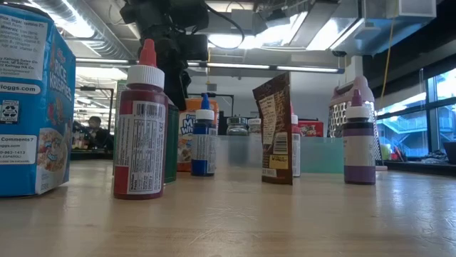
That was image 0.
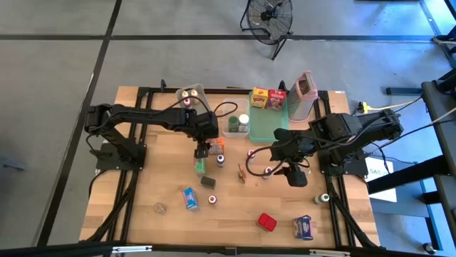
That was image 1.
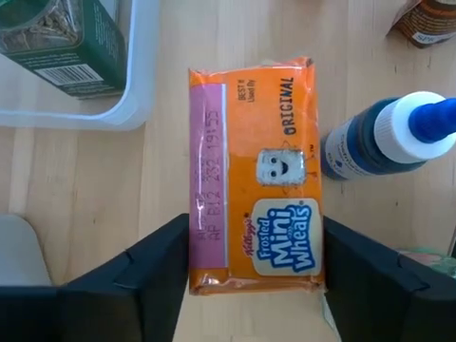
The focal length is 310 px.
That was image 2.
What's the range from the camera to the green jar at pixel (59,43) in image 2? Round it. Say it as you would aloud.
fourteen centimetres

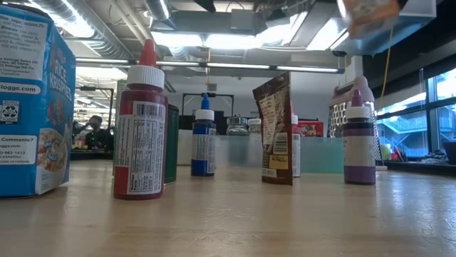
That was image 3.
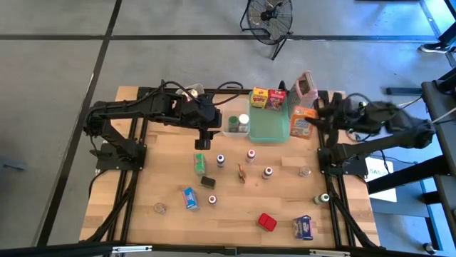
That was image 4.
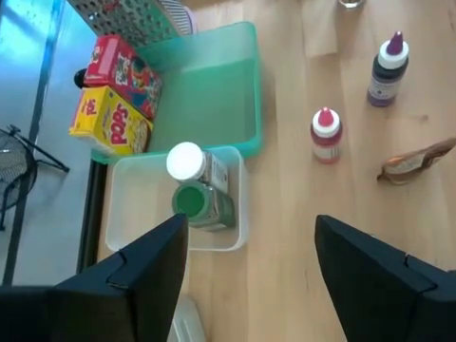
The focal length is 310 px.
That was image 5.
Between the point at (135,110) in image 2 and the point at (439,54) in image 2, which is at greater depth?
the point at (439,54) in image 2

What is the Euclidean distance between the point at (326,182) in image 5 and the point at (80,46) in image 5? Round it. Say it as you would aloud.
two hundred ten centimetres

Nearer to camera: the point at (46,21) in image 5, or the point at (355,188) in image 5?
the point at (355,188) in image 5

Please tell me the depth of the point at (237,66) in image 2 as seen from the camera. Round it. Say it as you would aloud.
twenty-two centimetres

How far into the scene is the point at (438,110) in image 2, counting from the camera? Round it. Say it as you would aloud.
eleven centimetres

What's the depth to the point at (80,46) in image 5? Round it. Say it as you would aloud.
one hundred ninety-eight centimetres

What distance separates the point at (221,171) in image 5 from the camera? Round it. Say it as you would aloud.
forty centimetres

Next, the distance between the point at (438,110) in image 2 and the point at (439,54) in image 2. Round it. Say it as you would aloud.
fifteen centimetres

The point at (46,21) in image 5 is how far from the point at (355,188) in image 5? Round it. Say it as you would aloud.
two hundred fifty-eight centimetres

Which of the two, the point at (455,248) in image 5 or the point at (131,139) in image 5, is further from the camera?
the point at (131,139) in image 5

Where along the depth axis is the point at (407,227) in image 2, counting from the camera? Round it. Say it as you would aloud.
twenty-one centimetres

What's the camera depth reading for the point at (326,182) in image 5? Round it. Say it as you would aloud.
forty centimetres

